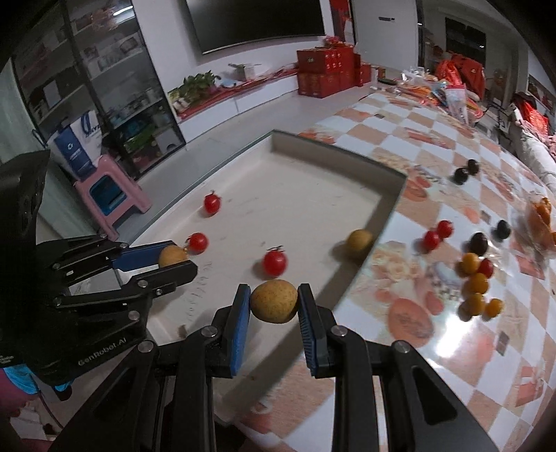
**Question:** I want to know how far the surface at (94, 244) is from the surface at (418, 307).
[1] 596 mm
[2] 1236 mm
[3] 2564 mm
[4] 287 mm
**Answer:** [4]

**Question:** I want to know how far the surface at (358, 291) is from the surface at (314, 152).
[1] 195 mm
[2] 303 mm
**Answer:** [1]

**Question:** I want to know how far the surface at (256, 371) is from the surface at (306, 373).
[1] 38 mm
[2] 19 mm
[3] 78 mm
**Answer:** [1]

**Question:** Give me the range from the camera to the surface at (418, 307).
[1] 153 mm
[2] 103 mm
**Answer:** [1]

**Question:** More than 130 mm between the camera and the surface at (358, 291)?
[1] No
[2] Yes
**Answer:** [2]

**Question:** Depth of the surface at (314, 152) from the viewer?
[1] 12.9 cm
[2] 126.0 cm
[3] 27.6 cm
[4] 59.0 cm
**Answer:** [3]

